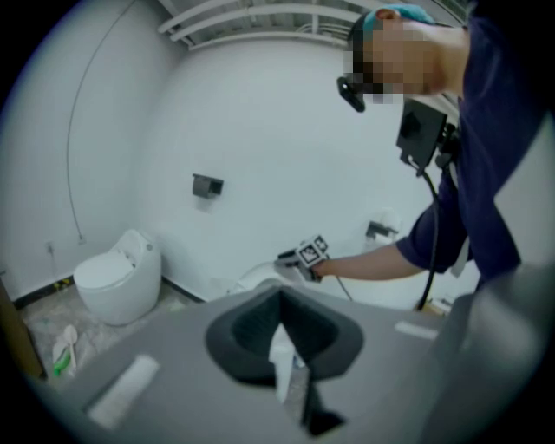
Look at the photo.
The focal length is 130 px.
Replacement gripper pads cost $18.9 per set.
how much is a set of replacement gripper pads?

$18.9 per set

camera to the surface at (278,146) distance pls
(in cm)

Approximately 71.5 cm.

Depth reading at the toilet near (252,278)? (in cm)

The camera is 50.4 cm from the toilet near (252,278).

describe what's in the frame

A fisheye view of a white-walled room with toilet fixtures, where a person with head-mounted gear reaches out with a hand-held device, and dark gripper parts show in the foreground.

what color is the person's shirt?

The shirt is dark navy blue.

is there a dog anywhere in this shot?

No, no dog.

